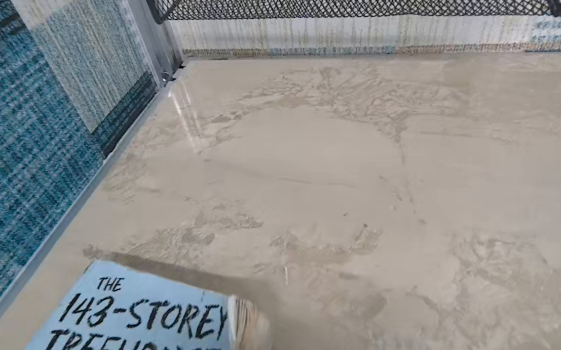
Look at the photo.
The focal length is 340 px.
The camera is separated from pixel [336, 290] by 20.6 centimeters.
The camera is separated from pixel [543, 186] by 23.8 centimeters.
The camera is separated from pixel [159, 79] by 47.2 centimeters.
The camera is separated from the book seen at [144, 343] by 17.2 centimeters.
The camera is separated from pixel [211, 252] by 23.8 centimeters.
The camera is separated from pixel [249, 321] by 15.8 centimeters.
